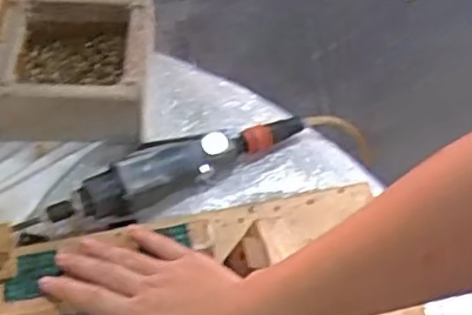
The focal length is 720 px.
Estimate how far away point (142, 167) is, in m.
0.726
